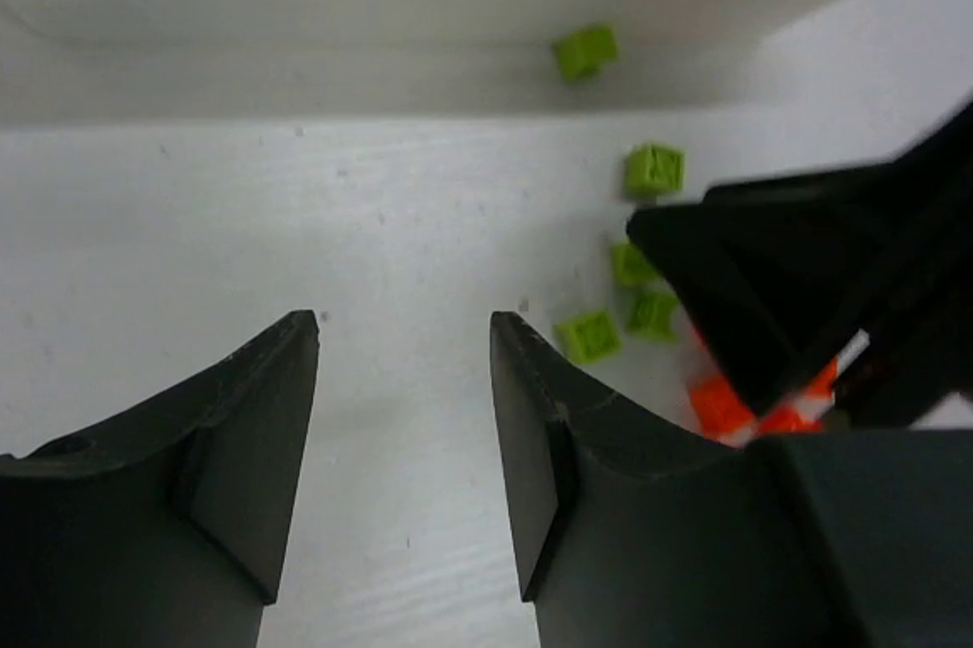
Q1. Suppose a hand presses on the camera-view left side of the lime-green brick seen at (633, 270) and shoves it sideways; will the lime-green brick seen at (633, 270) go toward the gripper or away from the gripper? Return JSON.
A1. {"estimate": "away from the gripper"}

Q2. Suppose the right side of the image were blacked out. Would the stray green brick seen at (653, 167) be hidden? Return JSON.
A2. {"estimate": "yes"}

